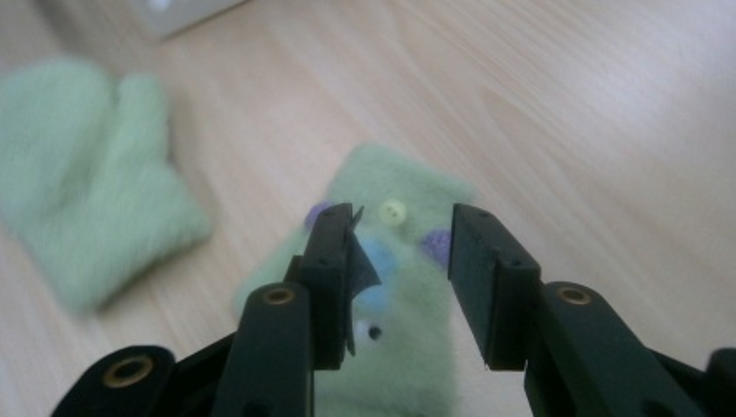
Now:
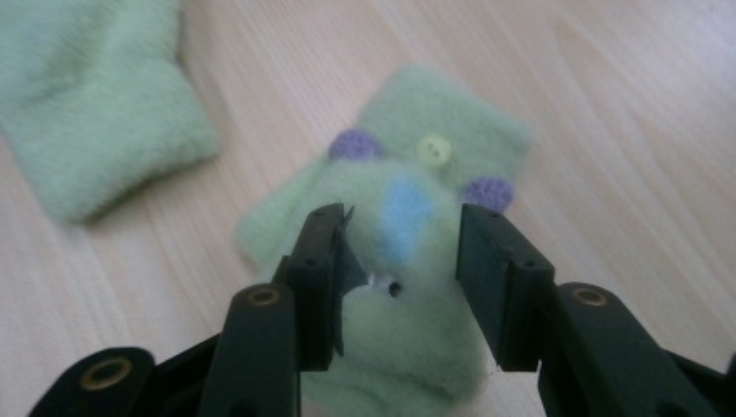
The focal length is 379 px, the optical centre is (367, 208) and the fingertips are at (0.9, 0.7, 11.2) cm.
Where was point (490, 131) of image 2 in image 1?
[437, 190]
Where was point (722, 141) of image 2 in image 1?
[630, 172]
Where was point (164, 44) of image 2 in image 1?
[156, 149]
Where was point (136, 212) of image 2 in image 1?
[142, 295]
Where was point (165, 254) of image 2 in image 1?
[170, 328]
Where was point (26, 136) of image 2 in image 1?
[45, 240]
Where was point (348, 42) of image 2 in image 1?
[312, 126]
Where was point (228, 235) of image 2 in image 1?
[224, 304]
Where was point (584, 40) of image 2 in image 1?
[508, 103]
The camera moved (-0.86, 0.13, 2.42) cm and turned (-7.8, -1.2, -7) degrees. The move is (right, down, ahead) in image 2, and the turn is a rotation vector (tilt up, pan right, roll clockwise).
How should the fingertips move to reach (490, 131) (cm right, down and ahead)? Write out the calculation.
Same point in image 1: (437, 190)
Lens distortion: small
Corrected for the turn = (437, 190) rotated by (7.8, 1.2, 7) degrees = (451, 147)
Disparity in x = 451 − 490 = -39 px
Pixels from centre = 451 − 367 = 84 px
Depth = (focal length × move right − pixels from centre × move ahead) / disparity = (379 × (-0.86) − 84 × 2.42) / (-39) = (-325.94 − 203.28) / (-39) = -529.22 / (-39) = 13.6 cm
Right of the camera = (x − centre x) × depth / focal length = (490 − 367) × 13.6 / 379 = 4.4 cm
Down from the camera = (y − centre y) × depth / focal length = (131 − 208) × 13.6 / 379 = -2.8 cm
Offset = (right, down, depth) − fingertips = (4.4, -2.8, 13.6) − (0.9, 0.7, 11.2) = (3.5, -3.5, 2.4) cm
Between the fingers? no
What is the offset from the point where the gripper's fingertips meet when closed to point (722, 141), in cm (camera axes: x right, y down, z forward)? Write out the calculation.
Same point in image 1: (630, 172)
Lens distortion: small
Corrected for the turn = (630, 172) rotated by (7.8, 1.2, 7) degrees = (652, 152)
Disparity in x = 652 − 722 = -70 px
Pixels from centre = 652 − 367 = 285 px
Depth = (focal length × move right − pixels from centre × move ahead) / disparity = (379 × (-0.86) − 285 × 2.42) / (-70) = (-325.94 − 689.7) / (-70) = -1015.64 / (-70) = 14.5 cm
Right of the camera = (x − centre x) × depth / focal length = (722 − 367) × 14.5 / 379 = 13.6 cm
Down from the camera = (y − centre y) × depth / focal length = (141 − 208) × 14.5 / 379 = -2.6 cm
Offset = (right, down, depth) − fingertips = (13.6, -2.6, 14.5) − (0.9, 0.7, 11.2) = (12.7, -3.3, 3.3) cm
Between the fingers? no
